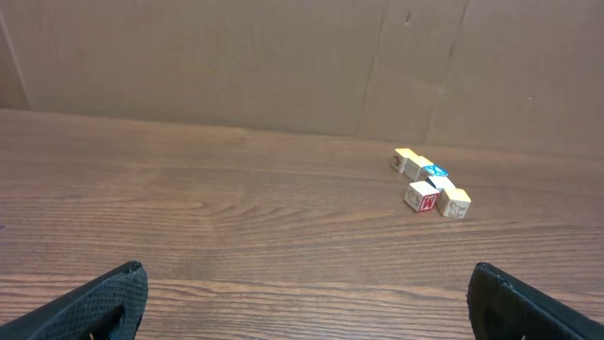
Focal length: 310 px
[request] From the wrist camera view, how far is the cream cube @ (454, 202) from the fingertips in millimeters? Tell me briefly.
[reply] Something like 379 millimeters.
